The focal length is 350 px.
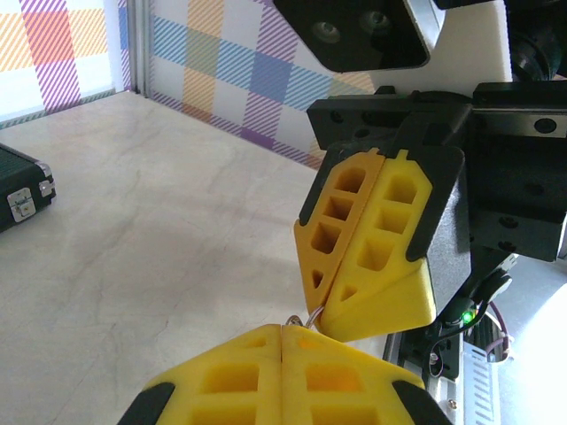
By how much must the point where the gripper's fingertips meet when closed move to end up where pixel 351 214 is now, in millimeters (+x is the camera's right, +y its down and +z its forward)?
(24, -35, 27)

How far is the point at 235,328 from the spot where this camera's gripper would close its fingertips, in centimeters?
32.8

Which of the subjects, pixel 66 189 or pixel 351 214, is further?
pixel 66 189

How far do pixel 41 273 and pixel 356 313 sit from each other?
0.420 metres

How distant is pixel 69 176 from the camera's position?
1.775 ft

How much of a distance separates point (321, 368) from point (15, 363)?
372 mm

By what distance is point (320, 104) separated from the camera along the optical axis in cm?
15.7

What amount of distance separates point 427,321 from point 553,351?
0.516 meters

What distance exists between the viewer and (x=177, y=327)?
1.268 ft

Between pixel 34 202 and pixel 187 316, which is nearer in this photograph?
pixel 187 316

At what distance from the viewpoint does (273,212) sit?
1.918 feet

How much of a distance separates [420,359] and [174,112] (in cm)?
69.5

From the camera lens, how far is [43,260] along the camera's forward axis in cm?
41.4

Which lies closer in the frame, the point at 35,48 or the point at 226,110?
the point at 35,48

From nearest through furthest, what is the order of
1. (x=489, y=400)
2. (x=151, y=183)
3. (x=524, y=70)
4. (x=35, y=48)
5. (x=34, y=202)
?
(x=524, y=70)
(x=489, y=400)
(x=34, y=202)
(x=151, y=183)
(x=35, y=48)

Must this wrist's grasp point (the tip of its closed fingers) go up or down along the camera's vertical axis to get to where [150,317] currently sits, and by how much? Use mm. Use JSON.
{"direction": "down", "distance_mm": 81}

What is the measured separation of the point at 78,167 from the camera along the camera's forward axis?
56.4 centimetres

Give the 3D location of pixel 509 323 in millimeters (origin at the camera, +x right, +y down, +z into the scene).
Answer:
(337, 160, 502)

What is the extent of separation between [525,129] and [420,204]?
1.88 inches

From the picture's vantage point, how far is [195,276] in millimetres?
446

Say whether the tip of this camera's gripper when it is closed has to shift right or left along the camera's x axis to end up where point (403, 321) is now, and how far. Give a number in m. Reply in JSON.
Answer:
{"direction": "right", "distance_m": 0.040}

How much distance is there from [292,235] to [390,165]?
43.5cm

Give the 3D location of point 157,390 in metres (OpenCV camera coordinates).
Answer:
(-0.022, 0.032, 0.063)

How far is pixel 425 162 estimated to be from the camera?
4.45 inches

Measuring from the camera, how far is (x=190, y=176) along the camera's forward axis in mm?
613

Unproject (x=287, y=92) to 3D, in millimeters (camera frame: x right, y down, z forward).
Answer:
(20, -265, 758)

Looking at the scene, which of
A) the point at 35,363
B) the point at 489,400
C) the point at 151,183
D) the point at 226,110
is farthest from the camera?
the point at 226,110
